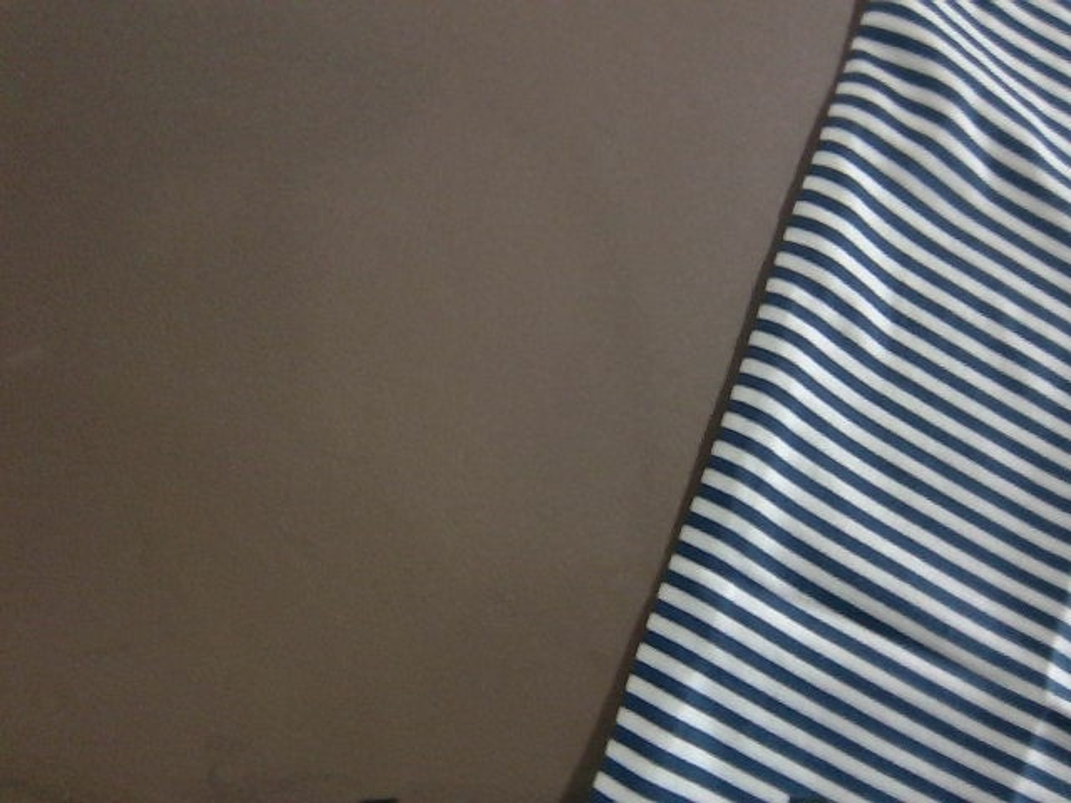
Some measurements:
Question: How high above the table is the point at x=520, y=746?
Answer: Approximately 0.0 centimeters.

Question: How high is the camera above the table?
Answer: Approximately 16.2 centimeters.

